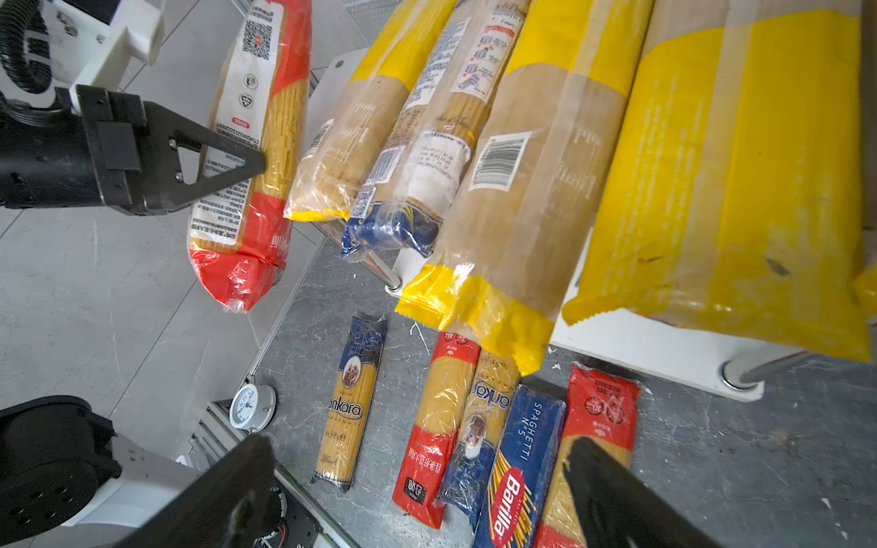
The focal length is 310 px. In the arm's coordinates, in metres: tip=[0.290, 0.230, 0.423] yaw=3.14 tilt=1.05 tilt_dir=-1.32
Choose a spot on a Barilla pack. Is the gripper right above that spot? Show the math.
Barilla pack: pixel (522, 471)
Spot straight below the gripper: (532, 459)
Offset right in the picture ≈ -0.014 m
Offset up in the picture ≈ -0.012 m
Picture right, in the arm's axes = (cos(yaw), sin(yaw)) = (cos(3.14), sin(3.14)) = (-1.000, 0.002)
Picture up, in the arm's axes = (-sin(yaw), cos(yaw)) = (-0.002, -1.000)
Move = offset right · picture right + offset up · picture up = -0.014 · (-1.000, 0.002) + (-0.012) · (-0.002, -1.000) = (0.014, 0.012) m
New position = tip + move = (0.290, 0.230) + (0.014, 0.012) = (0.304, 0.242) m
Length of the move = √(0.014² + 0.012²) = 0.018 m
Lined up (within 0.02 m)? 0.018 < 0.02, so yes
